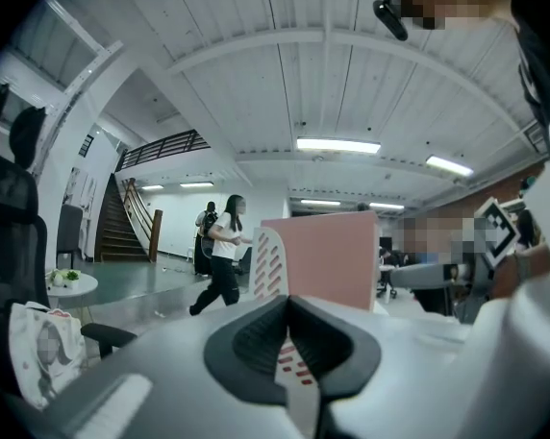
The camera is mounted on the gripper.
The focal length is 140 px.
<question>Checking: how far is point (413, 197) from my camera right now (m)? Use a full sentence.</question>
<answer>Relative to the camera, point (413, 197) sits at a depth of 3.52 meters.</answer>
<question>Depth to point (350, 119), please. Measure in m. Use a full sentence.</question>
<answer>The z-distance from the camera to point (350, 119) is 1.69 meters.</answer>
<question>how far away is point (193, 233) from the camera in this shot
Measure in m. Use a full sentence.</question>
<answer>Point (193, 233) is at a depth of 3.90 meters.</answer>
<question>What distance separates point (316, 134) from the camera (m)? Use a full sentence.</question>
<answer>Point (316, 134) appears at a camera distance of 2.10 meters.</answer>
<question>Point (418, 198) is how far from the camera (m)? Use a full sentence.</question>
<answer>The distance between the lens and point (418, 198) is 3.48 meters.</answer>
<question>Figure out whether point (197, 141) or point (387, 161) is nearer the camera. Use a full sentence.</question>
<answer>The nearer to the camera, of point (387, 161) and point (197, 141), is point (387, 161).</answer>
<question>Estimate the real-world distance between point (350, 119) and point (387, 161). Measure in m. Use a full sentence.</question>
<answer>distance from point (350, 119) to point (387, 161) is roughly 1.32 meters</answer>
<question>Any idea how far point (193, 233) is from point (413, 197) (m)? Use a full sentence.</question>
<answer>The 3D distance between point (193, 233) and point (413, 197) comes to 6.92 meters.</answer>
